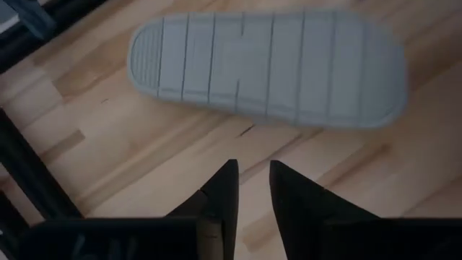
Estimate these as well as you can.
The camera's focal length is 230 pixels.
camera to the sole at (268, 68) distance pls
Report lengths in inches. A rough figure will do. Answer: 8 in.
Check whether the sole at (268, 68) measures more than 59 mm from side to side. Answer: yes
